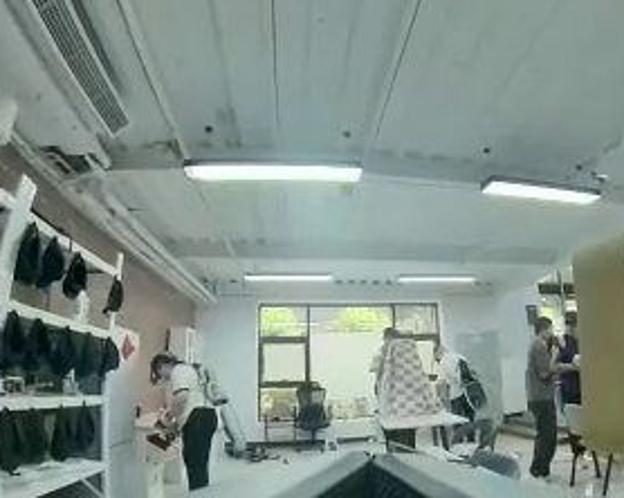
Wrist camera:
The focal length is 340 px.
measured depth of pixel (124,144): 8.6 feet.
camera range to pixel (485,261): 14.2 feet.
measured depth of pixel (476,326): 15.5 feet.
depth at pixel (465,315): 15.7 feet.
